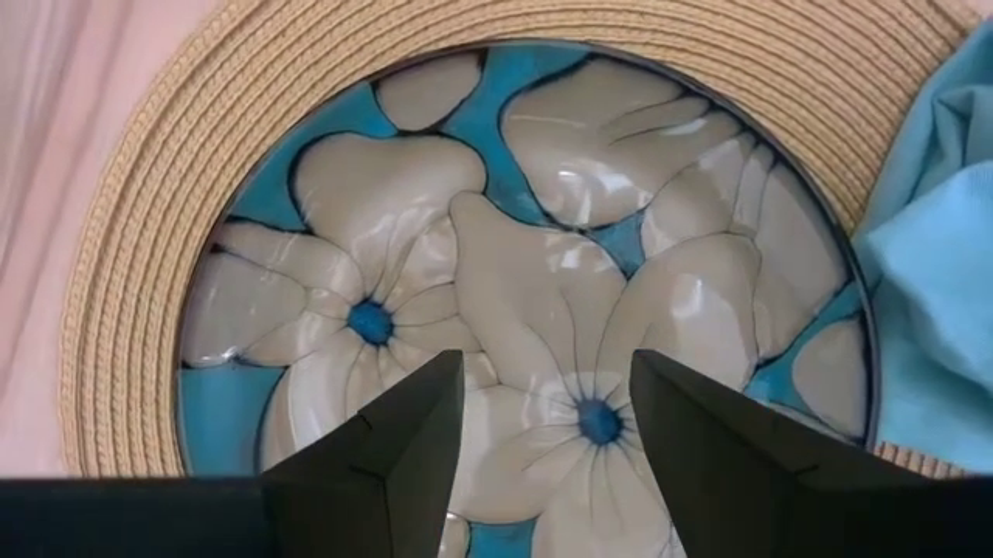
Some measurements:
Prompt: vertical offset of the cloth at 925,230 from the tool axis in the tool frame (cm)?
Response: up: 2.2 cm

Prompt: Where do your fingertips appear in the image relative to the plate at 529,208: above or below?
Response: below

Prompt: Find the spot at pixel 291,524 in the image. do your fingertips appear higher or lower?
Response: higher

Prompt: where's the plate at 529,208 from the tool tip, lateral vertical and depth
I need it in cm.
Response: left: 0.1 cm, up: 2.1 cm, forward: 6.4 cm

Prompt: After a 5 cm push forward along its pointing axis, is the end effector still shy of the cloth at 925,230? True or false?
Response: false

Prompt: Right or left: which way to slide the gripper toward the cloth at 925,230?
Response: right

